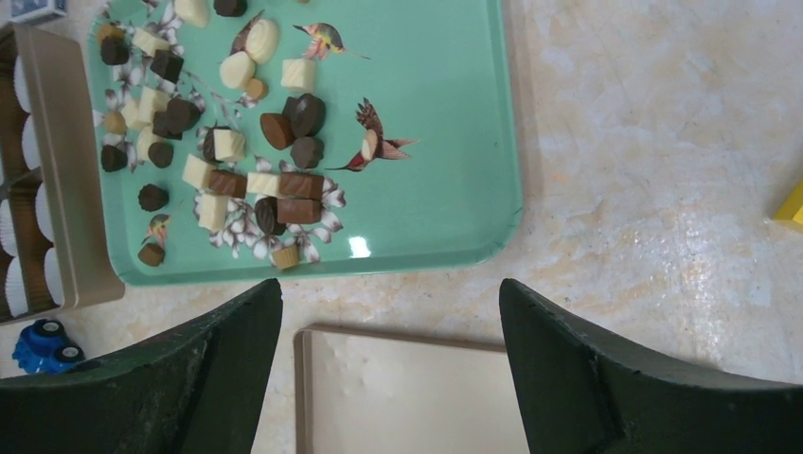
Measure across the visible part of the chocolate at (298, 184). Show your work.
Actual span ≈ 3.6 cm
Opposite edges: (281, 182), (322, 188)
Span in the image = sqrt((322 - 281)^2 + (188 - 182)^2) = 41 px
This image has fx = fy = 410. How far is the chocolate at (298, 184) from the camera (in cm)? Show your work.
Depth = focal length * actual span / span in the image = 410 * 3.6 / 41 = 36.0 cm
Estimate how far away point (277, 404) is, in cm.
38.9
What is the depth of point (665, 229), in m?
0.26
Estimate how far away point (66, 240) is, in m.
0.43
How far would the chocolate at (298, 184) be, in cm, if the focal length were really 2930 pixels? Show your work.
Depth = focal length * actual span / span in the image = 2930 * 3.6 / 41 = 257.3 cm
